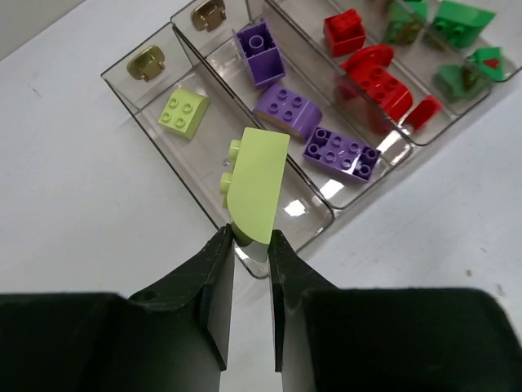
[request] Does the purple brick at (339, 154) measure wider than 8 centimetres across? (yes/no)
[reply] No
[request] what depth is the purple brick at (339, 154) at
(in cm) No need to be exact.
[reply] 28
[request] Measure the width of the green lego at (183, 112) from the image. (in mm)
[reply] 36
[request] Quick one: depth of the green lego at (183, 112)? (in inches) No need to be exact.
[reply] 12
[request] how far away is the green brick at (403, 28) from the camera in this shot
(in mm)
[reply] 296
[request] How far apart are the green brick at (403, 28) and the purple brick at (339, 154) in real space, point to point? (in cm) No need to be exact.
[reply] 14
